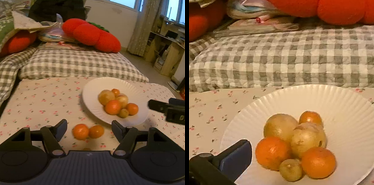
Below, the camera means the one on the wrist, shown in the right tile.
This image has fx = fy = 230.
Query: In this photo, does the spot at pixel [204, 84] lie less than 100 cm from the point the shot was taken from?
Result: Yes
